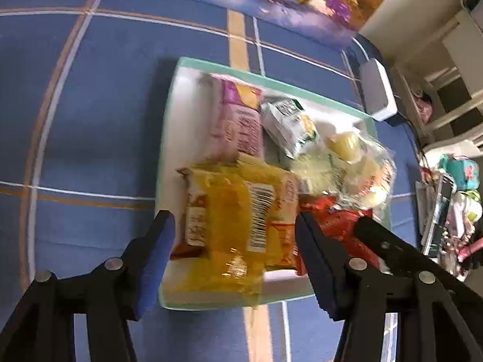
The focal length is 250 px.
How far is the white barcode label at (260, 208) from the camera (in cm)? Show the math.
Real size: about 4.8 cm
Endpoints: (260, 183), (261, 252)
Size in the image = sqrt((261 - 260)^2 + (252 - 183)^2) = 69 px
Depth = focal length * real size / size in the image = 250 * 4.8 / 69 = 17.4 cm
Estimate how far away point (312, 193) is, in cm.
23.6
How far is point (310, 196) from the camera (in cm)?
23.6
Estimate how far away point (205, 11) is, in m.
0.322
